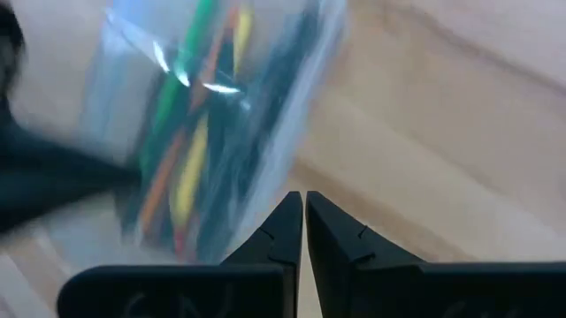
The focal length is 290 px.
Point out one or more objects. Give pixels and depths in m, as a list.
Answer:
- box (208,132): 0.192 m

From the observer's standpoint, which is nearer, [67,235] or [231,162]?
[231,162]

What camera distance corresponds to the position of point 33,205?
0.12m

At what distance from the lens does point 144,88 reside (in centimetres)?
20.8

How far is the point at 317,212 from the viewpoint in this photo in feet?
0.28

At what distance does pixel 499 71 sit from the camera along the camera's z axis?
138mm

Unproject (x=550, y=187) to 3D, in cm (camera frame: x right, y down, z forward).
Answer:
(12.6, 1.3, 13.3)

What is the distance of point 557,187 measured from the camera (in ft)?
0.43

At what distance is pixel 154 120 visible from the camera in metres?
0.21

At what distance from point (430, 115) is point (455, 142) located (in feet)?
0.06

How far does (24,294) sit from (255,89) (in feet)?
1.02

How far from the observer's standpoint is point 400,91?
15.3 centimetres

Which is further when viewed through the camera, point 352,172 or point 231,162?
point 231,162

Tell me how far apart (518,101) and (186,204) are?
0.20 metres

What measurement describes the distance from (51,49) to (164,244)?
19.4cm

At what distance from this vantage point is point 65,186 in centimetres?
12.7

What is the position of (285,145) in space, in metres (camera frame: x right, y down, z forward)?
(0.002, -0.009, 0.175)

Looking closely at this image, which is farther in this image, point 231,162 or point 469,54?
point 231,162
